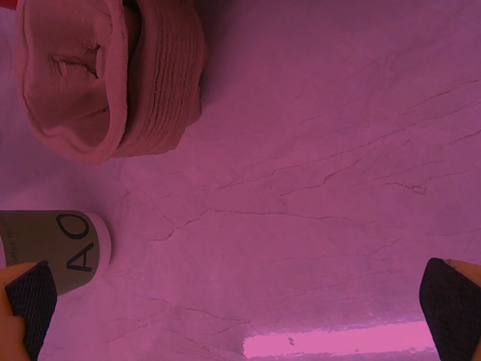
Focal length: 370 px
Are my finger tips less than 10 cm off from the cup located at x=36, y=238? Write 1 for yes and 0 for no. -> 0
